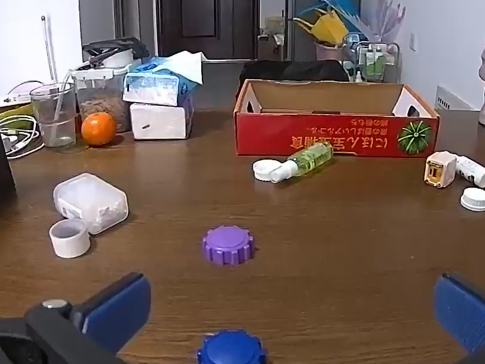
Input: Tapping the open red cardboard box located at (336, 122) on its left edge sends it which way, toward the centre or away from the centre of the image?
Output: away from the centre
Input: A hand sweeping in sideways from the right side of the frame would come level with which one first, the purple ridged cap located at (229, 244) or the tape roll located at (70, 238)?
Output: the purple ridged cap
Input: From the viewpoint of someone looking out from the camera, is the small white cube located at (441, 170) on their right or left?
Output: right
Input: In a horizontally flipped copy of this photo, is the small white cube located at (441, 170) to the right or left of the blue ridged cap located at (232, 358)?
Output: left
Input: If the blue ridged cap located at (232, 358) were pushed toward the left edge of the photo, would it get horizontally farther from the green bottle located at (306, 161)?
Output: yes
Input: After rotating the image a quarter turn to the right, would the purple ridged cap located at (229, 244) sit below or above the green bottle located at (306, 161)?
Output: above
